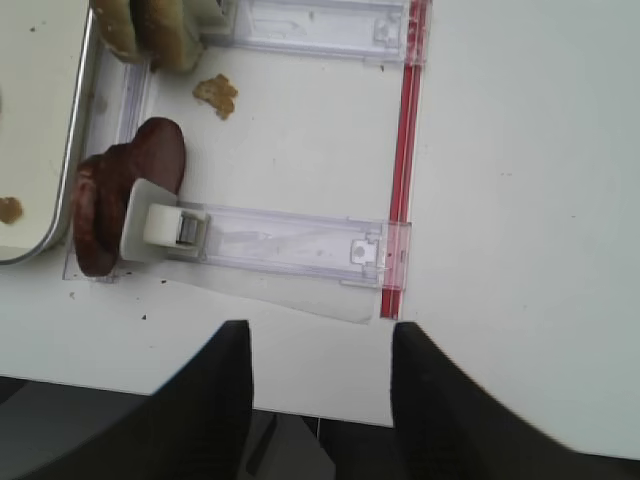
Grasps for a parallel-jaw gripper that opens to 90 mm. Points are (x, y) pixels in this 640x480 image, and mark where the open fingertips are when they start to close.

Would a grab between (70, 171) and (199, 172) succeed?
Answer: Yes

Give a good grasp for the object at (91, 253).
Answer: [[130, 119], [147, 279]]

